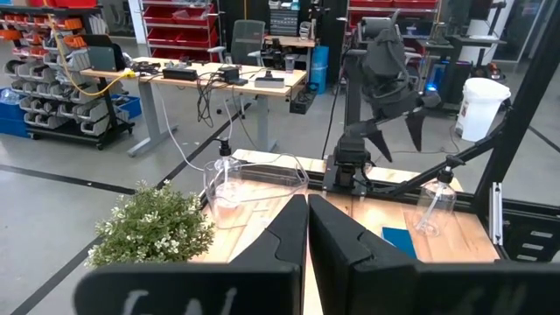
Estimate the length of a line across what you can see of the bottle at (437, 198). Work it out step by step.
True size ≈ 20.8 cm
Edge pixels: (427, 235), (450, 155)
Size in pixels = √((450 − 427)² + (235 − 155)²) = 83 px
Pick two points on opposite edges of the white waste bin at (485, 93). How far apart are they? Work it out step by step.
True size ≈ 65.1 cm
Edge pixels: (465, 139), (491, 80)
Size in pixels = √((491 − 465)² + (139 − 80)²) = 64 px
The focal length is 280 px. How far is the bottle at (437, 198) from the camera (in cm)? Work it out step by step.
Depth = focal length × true size / size in pixels = 280 × 20.8 / 83 = 70.2 cm
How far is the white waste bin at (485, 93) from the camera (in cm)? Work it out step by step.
Depth = focal length × true size / size in pixels = 280 × 65.1 / 64 = 284.8 cm
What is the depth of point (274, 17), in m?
4.264
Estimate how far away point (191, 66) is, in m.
2.411
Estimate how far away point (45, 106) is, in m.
2.717
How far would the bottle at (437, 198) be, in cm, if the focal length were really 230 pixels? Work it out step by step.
Depth = focal length × true size / size in pixels = 230 × 20.8 / 83 = 57.6 cm
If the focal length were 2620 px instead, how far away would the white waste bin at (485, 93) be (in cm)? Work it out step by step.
Depth = focal length × true size / size in pixels = 2620 × 65.1 / 64 = 2665.0 cm
